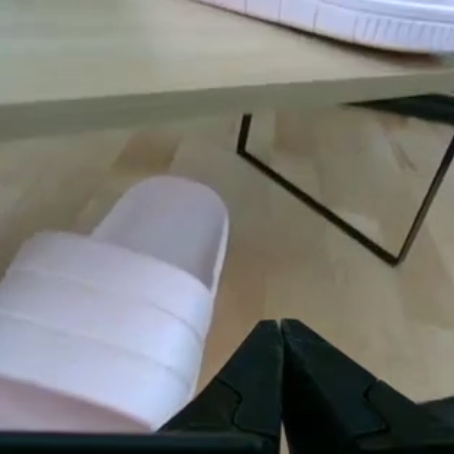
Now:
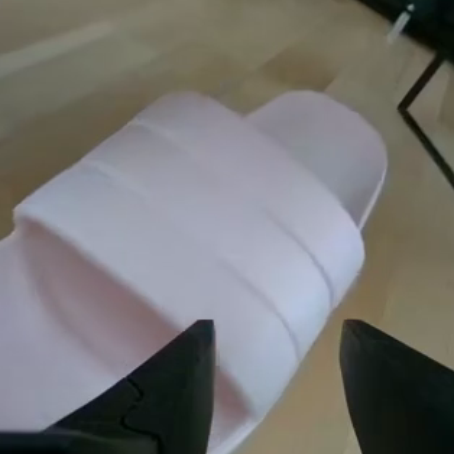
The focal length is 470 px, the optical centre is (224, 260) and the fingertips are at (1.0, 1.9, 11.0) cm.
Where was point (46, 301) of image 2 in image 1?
out of view
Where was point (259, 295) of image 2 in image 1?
[140, 356]
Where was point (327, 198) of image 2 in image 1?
[171, 270]
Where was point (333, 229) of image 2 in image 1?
[182, 289]
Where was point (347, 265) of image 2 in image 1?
[200, 310]
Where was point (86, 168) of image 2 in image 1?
out of view
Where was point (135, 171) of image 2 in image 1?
[26, 305]
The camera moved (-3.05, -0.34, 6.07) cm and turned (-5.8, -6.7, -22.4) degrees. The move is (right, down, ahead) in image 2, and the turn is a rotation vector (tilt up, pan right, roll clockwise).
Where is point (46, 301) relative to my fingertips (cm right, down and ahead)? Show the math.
In image 1: out of view, so can't triangulate
Depth by eye ≈ 14.7 cm
Right of the camera = (x - centre x) · depth / focal length = (46 - 224) · 14.7 / 470 = -5.6 cm
Down from the camera = (y - centre y) · depth / focal length = (301 - 260) · 14.7 / 470 = 1.3 cm
From the fingertips = (right, down, depth) - fingertips = (-5.6, 1.3, 14.7) - (1.0, 1.9, 11.0) = (-6.6, -0.6, 3.7) cm
Between the fingers? no
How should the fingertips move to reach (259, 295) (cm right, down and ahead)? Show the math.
In image 1: (140, 356)
Lens distortion: small
With the camera's turn undone = (140, 356) rotated by (5.8, 6.7, 22.4) degrees = (175, 280)
Parallax in x = 175 - 259 = -84 px
Pixels from centre = 175 - 224 = -49 px
Depth = (focal length · move right - pixels from centre · move ahead) / parallax = (470 · (-3.05) - (-49) · 6.07) / (-84) = (-1433.5 - (-297.43)) / (-84) = -1136.07 / (-84) = 13.5 cm
Right of the camera = (x - centre x) · depth / focal length = (259 - 224) · 13.5 / 470 = 1.0 cm
Down from the camera = (y - centre y) · depth / focal length = (295 - 260) · 13.5 / 470 = 1.0 cm
From the fingertips = (right, down, depth) - fingertips = (1.0, 1.0, 13.5) - (1.0, 1.9, 11.0) = (0.0, -0.9, 2.5) cm
Between the fingers? no
